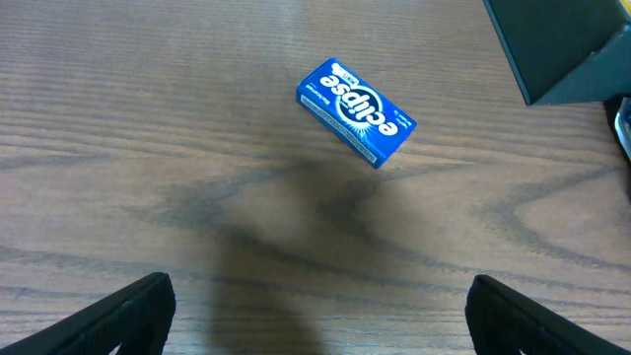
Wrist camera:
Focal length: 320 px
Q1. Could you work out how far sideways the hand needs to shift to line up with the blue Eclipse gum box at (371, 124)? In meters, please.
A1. It comes to 0.035 meters to the right.

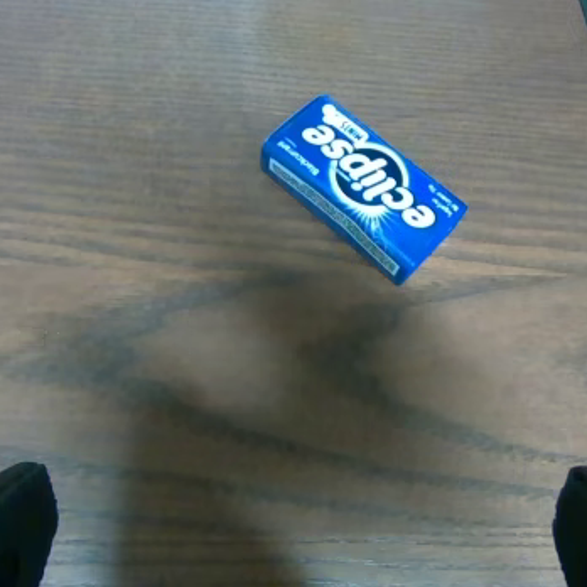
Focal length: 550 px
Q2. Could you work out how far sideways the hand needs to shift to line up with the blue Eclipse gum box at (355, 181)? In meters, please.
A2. It comes to 0.021 meters to the right.

